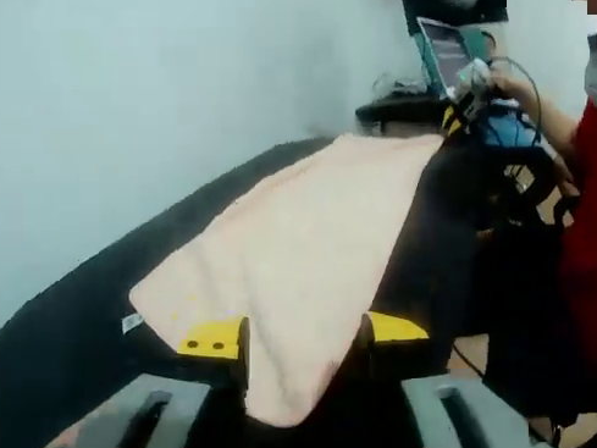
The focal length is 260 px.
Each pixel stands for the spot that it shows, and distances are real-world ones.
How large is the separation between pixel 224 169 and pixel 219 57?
375 millimetres

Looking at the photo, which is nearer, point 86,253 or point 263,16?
point 86,253

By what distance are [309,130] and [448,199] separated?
866 mm

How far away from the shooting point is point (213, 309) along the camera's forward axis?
270 millimetres

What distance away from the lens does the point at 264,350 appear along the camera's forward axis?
0.681 ft

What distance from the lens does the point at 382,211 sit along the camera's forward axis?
0.355m

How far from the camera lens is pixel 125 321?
27.5 cm

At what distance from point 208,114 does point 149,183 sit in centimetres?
28.1

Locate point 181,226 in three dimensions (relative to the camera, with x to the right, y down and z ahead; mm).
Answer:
(-251, 8, 516)

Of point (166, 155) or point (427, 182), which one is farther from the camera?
point (166, 155)

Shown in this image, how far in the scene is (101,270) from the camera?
16.56 inches

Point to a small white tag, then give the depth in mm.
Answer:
(132, 324), 269 mm

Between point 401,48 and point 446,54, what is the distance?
1702 millimetres

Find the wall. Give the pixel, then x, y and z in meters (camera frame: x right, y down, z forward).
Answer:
(148, 56), at (-0.418, -0.449, 0.510)

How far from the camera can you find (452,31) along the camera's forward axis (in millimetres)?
612

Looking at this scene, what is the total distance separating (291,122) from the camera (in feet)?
3.287

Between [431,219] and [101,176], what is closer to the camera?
[431,219]

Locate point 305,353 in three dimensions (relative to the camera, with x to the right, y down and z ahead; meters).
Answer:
(0.006, 0.108, 0.197)

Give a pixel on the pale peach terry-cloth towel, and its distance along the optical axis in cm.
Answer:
(307,239), 34.9 cm

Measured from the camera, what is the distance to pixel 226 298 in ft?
0.928
